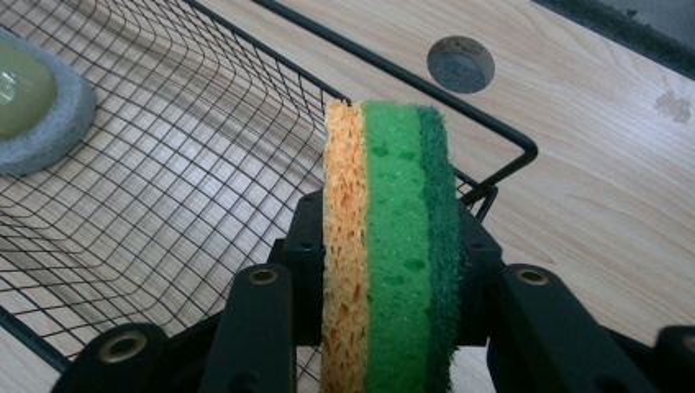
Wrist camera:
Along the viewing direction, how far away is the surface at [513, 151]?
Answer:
0.240 m
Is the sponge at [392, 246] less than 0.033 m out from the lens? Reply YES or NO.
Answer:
NO
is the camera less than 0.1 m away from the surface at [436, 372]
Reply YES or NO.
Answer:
YES
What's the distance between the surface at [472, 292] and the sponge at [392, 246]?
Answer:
0.022 m
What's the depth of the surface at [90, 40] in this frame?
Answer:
0.249 m
